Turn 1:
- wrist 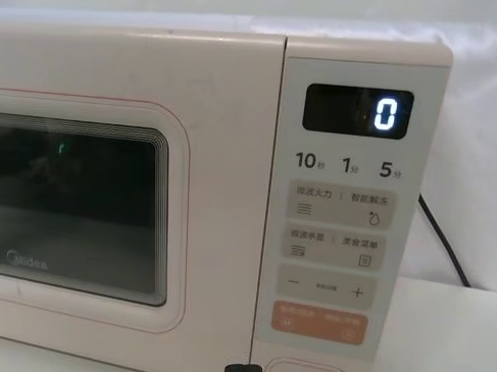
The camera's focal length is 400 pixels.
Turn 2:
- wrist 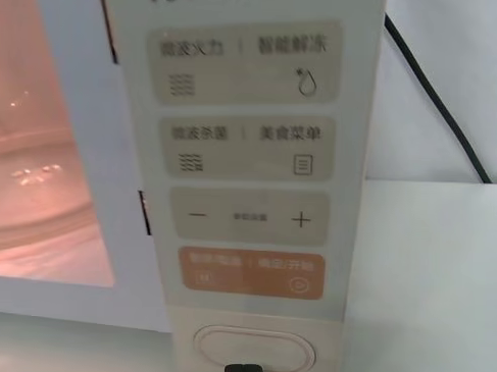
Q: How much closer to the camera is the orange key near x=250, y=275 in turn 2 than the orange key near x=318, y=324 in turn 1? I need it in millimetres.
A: 92 mm.
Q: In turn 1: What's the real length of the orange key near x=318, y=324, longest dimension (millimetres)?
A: About 57 mm.
